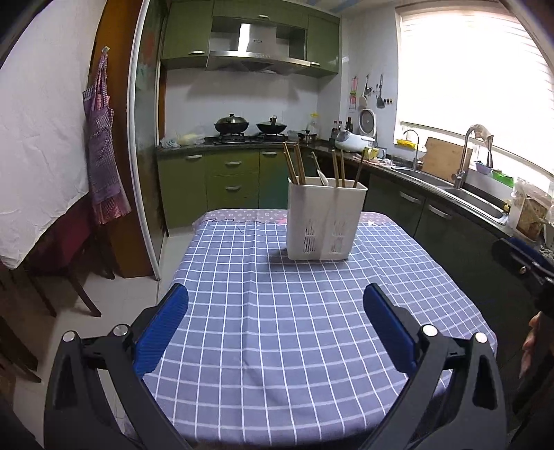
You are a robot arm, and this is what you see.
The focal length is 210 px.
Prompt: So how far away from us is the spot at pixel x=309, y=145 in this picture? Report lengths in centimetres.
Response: It's 188.0 cm away.

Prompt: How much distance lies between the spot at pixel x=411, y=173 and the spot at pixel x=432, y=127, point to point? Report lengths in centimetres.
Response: About 47.3 cm apart.

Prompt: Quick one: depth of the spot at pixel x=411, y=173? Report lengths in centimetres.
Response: The spot at pixel x=411, y=173 sits about 115.8 cm away.

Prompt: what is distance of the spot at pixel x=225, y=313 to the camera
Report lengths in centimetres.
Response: That's 30.0 cm.

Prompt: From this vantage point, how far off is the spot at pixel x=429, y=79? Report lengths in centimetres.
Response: 99.3 cm or so.

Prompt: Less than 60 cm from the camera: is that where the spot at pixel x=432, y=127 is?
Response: no

